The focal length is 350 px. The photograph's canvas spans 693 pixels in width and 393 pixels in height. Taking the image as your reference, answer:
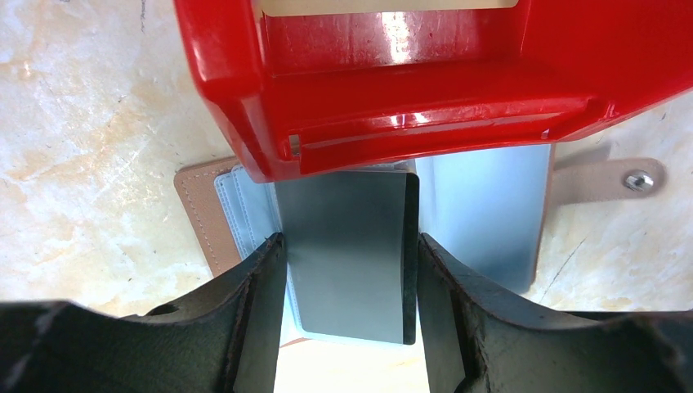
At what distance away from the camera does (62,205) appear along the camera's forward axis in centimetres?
12.8

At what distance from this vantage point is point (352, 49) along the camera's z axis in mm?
122

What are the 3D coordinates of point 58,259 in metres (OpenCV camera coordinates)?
(-0.116, 0.025, 0.138)

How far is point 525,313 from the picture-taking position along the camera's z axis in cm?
6.9

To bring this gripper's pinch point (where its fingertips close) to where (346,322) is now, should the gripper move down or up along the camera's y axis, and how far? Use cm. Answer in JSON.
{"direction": "down", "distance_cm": 3.9}

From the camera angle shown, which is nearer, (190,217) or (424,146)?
(424,146)

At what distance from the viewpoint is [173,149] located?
0.421 feet

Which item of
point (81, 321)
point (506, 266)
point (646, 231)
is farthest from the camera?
point (646, 231)

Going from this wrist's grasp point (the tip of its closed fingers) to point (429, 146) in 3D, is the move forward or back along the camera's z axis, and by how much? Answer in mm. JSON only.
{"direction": "back", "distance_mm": 36}

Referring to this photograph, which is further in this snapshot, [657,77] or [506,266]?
[506,266]

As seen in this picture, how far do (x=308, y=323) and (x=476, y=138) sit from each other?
0.12 metres

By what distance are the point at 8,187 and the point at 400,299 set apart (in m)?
0.15

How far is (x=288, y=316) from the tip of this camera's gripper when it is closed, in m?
0.06

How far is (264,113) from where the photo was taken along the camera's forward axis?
63 mm

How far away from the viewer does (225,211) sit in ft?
0.47

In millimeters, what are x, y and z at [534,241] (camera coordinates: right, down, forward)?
(83, 21, 159)

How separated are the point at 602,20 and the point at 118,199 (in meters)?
0.17

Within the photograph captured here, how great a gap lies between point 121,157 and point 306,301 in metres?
0.10

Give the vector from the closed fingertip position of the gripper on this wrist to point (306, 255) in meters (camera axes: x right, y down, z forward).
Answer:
(-0.019, 0.005, 0.000)

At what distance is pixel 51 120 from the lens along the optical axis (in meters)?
0.12

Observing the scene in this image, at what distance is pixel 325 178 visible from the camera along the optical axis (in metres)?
0.13

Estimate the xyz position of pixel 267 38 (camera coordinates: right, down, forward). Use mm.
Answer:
(-28, -51, 114)

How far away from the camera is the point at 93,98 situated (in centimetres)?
11.4

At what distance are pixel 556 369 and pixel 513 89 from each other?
82 millimetres

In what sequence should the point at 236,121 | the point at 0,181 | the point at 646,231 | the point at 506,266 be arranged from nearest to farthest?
the point at 236,121, the point at 0,181, the point at 506,266, the point at 646,231

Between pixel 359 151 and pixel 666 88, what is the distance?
0.273 feet

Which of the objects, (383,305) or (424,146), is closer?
(424,146)
